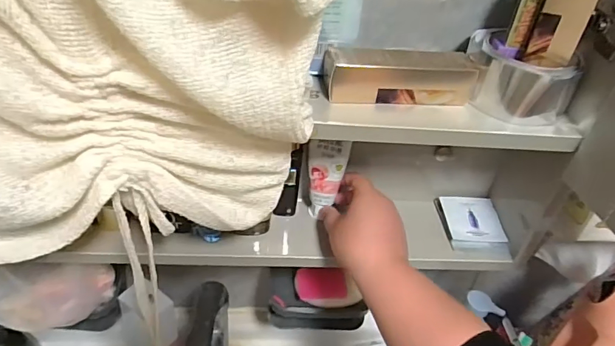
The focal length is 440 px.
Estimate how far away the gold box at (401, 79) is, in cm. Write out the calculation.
Edge pixels: (322, 75), (477, 79)
Actual size ≈ 13.7 cm
Size in the image = sqrt((477 - 322)^2 + (79 - 75)^2) = 155 px
Distance = focal length * actual size / size in the image = 440 * 13.7 / 155 = 38.9 cm
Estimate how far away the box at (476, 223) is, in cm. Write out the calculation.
Edge pixels: (435, 199), (508, 250)
Actual size ≈ 10.2 cm
Size in the image = sqrt((508 - 435)^2 + (250 - 199)^2) = 89 px
Distance = focal length * actual size / size in the image = 440 * 10.2 / 89 = 50.4 cm
